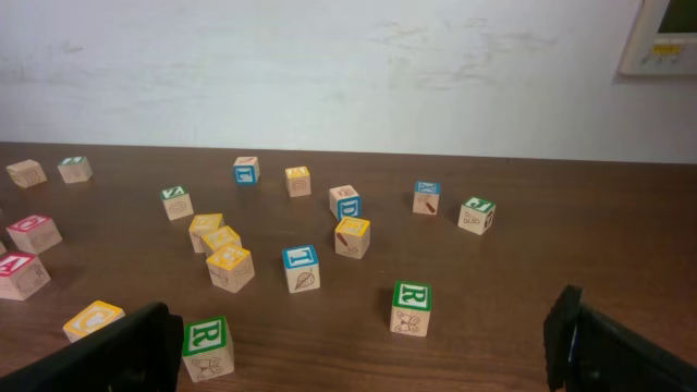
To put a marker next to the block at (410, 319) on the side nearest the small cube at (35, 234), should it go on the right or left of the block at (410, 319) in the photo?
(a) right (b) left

b

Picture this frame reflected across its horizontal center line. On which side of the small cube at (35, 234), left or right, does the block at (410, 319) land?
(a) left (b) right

b

